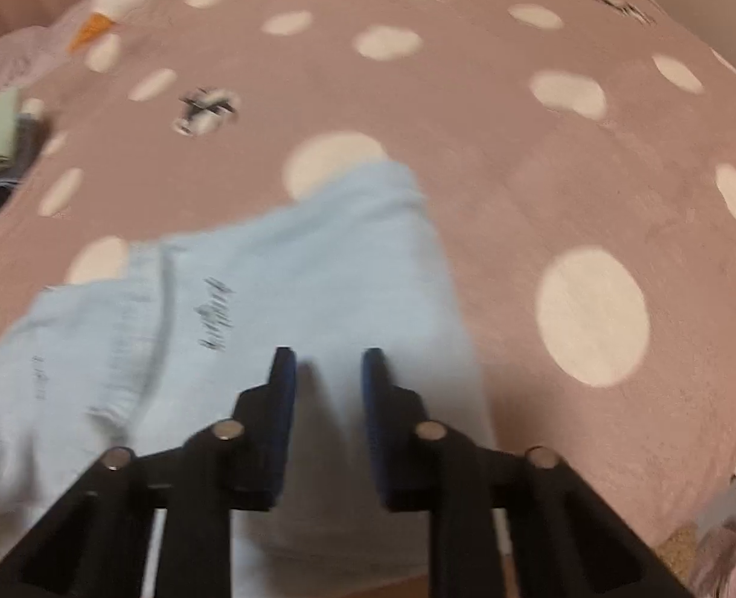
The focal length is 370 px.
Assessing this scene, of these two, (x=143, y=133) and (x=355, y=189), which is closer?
(x=355, y=189)

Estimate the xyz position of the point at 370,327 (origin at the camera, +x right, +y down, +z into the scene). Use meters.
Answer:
(0.001, 0.011, 0.146)

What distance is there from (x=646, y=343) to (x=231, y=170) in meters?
0.294

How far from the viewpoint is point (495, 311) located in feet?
0.570

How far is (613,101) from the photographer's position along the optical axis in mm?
231

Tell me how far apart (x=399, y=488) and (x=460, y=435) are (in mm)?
20

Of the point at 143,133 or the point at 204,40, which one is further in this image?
the point at 204,40

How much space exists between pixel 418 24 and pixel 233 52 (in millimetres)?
231

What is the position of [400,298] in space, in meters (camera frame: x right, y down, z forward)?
(0.013, 0.000, 0.149)

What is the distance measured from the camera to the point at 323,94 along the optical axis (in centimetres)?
28.2

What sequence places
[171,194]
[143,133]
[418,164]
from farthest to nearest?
[143,133] → [171,194] → [418,164]

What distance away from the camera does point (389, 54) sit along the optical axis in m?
0.300

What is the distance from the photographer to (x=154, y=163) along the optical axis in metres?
0.281

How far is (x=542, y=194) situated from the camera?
0.200 m

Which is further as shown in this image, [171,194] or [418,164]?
[171,194]

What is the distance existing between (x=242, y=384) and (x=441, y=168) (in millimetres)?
170

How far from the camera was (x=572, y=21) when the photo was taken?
30.8 centimetres

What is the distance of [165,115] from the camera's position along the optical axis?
1.059 ft

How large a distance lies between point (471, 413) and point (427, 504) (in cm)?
6.2

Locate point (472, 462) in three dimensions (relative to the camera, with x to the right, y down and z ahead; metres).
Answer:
(0.023, 0.035, 0.072)

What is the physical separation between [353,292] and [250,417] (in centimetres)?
7.9

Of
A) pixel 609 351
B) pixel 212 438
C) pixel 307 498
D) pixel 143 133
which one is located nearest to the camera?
pixel 212 438

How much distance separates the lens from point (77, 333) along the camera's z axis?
190 mm
